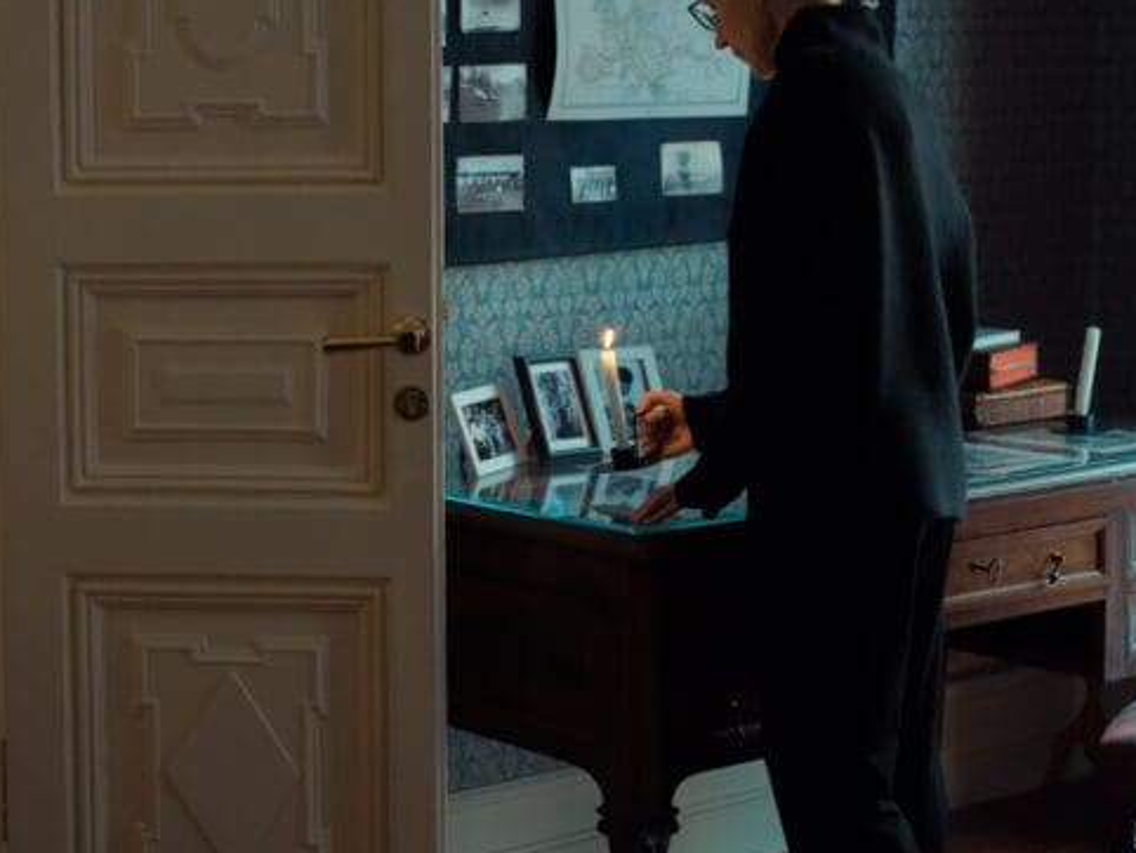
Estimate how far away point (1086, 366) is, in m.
4.234
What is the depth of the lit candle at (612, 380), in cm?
397.4
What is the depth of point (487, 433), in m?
3.916
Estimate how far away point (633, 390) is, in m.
4.117
